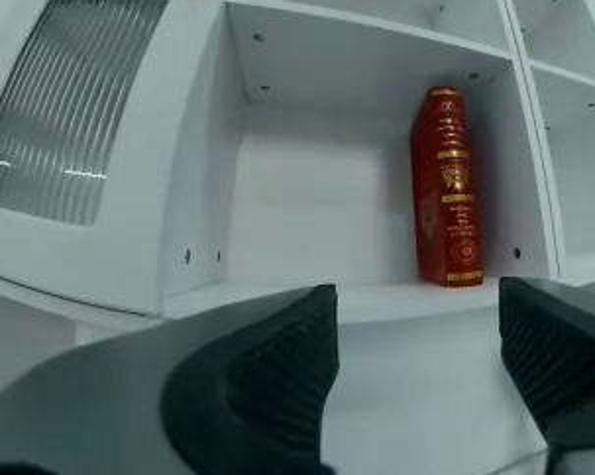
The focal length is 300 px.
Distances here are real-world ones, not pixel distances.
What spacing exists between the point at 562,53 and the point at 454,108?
17.08 inches

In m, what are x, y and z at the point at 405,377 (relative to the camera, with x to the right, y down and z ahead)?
(0.164, 0.248, 0.490)

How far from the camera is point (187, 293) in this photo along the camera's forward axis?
30.9cm

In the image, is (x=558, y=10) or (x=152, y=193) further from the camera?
(x=558, y=10)

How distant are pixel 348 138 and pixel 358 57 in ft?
0.592

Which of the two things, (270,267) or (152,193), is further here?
(270,267)

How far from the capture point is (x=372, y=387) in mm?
489

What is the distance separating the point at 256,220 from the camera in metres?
0.506

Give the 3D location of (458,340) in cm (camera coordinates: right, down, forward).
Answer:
(27.0, 20.3, 49.3)

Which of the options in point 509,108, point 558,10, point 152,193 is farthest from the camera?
point 558,10

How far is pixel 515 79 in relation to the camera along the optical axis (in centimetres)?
28.1

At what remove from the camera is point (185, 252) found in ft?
1.027

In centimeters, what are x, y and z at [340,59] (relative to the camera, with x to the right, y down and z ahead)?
(4.6, -23.8, 35.5)

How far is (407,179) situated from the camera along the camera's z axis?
1.676ft

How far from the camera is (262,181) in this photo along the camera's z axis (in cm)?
50.8

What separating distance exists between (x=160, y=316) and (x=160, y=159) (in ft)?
0.417

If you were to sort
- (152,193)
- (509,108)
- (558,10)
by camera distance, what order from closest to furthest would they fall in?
1. (152,193)
2. (509,108)
3. (558,10)

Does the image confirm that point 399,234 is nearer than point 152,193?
No

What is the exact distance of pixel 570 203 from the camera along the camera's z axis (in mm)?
453

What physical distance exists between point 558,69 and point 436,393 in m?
0.594

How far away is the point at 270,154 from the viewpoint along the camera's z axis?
0.510m

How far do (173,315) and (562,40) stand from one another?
84.7cm

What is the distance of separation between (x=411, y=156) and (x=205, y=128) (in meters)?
0.353
